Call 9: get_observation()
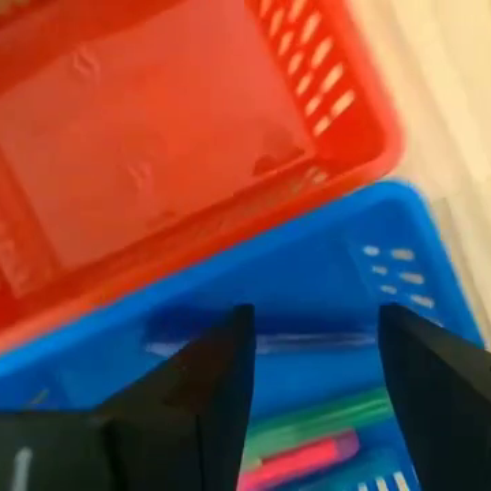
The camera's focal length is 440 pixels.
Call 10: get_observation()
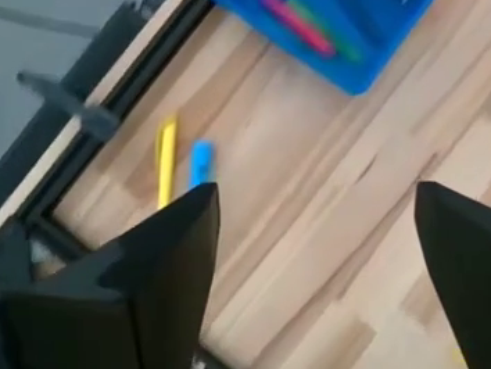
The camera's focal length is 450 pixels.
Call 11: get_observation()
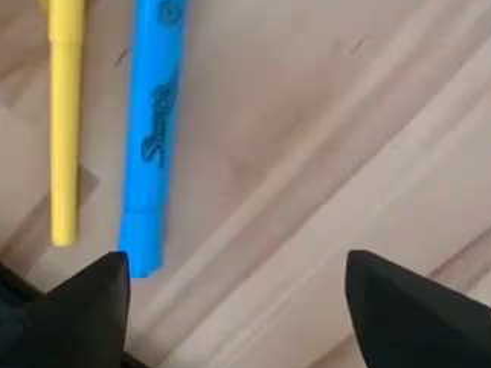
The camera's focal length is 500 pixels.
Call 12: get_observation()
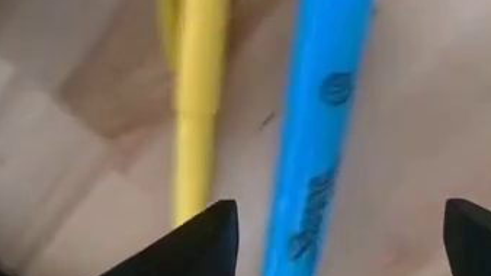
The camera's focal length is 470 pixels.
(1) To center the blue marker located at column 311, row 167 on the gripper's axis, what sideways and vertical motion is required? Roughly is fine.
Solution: Left 8 mm, up 8 mm.
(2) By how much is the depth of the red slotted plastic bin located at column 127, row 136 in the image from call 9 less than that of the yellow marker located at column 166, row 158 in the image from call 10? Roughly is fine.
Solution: 246 mm.
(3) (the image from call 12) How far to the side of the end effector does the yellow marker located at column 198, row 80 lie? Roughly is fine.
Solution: Left 37 mm.
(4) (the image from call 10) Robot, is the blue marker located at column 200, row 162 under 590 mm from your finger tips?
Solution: Yes.
